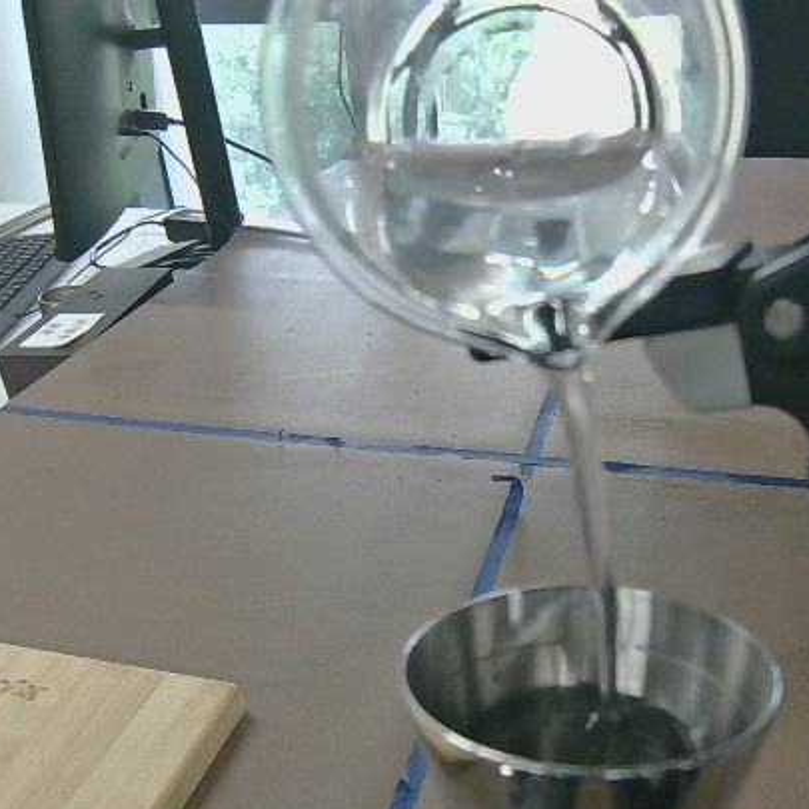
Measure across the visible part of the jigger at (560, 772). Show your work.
True size ≈ 3.6 cm
Edge pixels: (434, 772), (746, 772)
Size in pixels = 746 − 434 = 312 px
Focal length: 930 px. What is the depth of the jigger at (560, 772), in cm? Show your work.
Distance from the camera = focal length × true size / size in pixels = 930 × 3.6 / 312 = 10.7 cm
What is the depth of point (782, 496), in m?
0.56
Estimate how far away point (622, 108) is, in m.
0.12
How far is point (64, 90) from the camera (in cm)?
81.5
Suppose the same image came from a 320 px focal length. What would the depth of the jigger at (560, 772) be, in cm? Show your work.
Distance from the camera = focal length × true size / size in pixels = 320 × 3.6 / 312 = 3.7 cm
